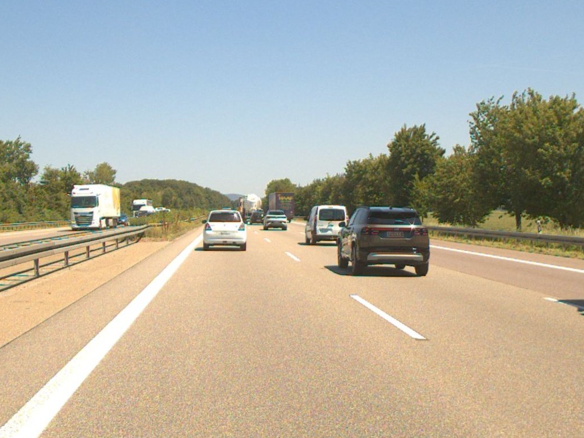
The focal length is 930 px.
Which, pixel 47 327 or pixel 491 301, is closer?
pixel 47 327

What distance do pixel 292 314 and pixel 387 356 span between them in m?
4.03

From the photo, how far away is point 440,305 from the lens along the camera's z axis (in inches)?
623

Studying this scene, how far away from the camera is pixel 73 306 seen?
14529 millimetres

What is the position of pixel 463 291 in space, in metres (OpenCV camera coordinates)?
(3.40, 1.38, 18.58)

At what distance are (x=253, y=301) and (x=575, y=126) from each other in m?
39.7

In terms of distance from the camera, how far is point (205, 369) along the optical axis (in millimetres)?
9010

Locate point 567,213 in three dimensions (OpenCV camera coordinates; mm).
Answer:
(15440, -283, 52746)

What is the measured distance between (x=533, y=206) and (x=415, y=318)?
142 feet

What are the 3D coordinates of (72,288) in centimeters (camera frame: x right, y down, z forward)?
(-427, 129, 1783)

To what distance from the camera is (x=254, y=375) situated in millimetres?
8791

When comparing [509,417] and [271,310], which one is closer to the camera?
[509,417]

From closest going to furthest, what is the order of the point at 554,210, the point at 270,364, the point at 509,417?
the point at 509,417 → the point at 270,364 → the point at 554,210

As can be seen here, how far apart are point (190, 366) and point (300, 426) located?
2623 millimetres

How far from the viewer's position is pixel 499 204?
6287 centimetres

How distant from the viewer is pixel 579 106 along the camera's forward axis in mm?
55236

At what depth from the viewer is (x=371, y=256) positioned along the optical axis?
21974 mm

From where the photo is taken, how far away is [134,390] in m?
7.88

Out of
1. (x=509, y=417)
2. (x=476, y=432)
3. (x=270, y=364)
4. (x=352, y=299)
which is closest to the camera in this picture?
(x=476, y=432)

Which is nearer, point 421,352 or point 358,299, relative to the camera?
point 421,352

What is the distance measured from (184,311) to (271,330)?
2517mm

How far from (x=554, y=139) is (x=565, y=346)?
4445cm

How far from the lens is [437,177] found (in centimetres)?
7860
